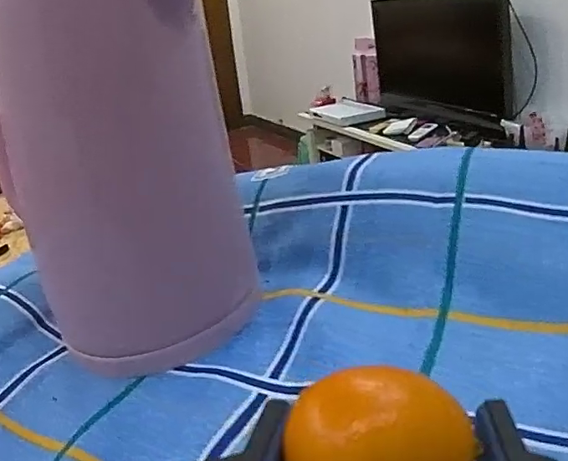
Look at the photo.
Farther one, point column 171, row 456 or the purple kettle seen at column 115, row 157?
the purple kettle seen at column 115, row 157
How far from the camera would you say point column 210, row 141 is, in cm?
27.3 cm
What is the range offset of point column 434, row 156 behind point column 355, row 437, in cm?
25.6 cm
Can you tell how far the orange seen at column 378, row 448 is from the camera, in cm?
8.6 cm
